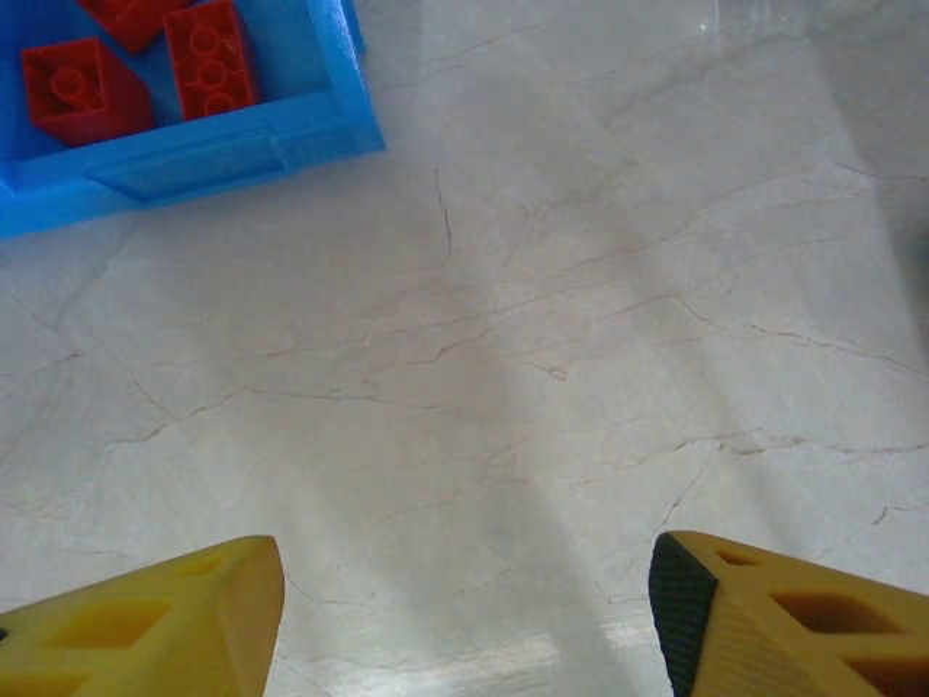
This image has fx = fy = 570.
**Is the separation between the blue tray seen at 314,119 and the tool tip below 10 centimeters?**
nope

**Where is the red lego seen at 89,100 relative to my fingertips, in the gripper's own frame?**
left by 15.6 centimeters, then up by 6.2 centimeters, then forward by 18.9 centimeters

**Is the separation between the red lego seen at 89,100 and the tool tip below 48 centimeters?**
yep

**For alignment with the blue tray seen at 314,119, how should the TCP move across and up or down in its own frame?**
left by 5.7 centimeters, then up by 5.6 centimeters

